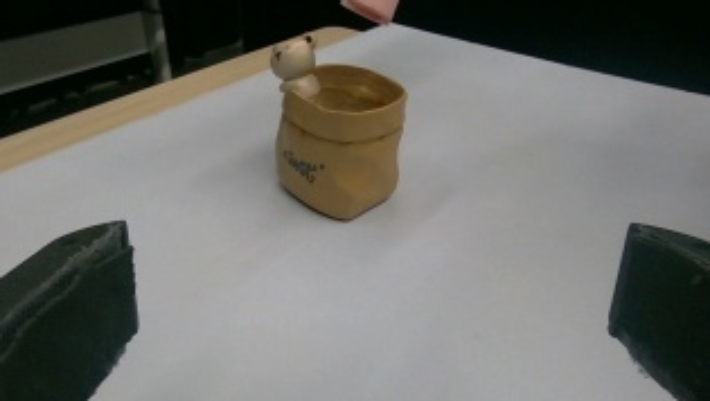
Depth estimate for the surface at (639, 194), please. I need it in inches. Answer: 14.7 inches
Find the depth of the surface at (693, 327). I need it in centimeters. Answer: 7.0 centimeters
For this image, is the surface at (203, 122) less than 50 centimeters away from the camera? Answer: yes
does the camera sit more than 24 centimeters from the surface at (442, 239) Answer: yes
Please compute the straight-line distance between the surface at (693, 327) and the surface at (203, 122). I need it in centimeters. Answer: 40.8 centimeters
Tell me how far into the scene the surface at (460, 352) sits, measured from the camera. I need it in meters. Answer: 0.243 meters
